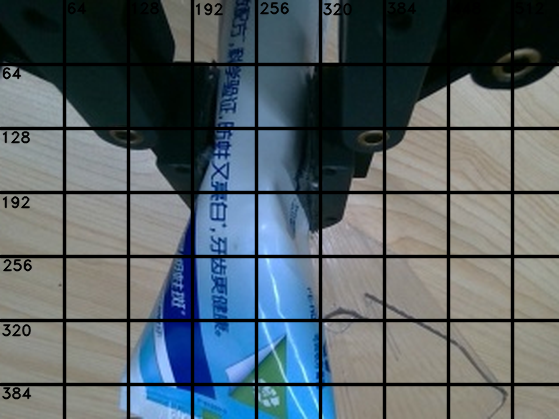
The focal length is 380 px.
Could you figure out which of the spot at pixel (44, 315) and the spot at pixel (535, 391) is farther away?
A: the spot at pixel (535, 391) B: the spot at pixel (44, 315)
A: the spot at pixel (535, 391)
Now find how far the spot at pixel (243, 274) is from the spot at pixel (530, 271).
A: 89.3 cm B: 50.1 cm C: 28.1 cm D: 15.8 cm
C: 28.1 cm
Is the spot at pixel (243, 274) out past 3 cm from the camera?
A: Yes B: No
A: Yes
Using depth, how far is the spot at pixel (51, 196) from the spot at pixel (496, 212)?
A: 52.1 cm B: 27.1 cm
B: 27.1 cm
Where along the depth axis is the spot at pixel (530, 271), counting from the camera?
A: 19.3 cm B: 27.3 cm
B: 27.3 cm
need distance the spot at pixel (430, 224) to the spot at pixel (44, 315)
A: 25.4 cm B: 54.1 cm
A: 25.4 cm
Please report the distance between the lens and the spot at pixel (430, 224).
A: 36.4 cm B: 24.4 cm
B: 24.4 cm
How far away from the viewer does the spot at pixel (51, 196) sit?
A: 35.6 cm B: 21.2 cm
B: 21.2 cm
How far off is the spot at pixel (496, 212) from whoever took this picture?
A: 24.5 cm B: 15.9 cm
A: 24.5 cm
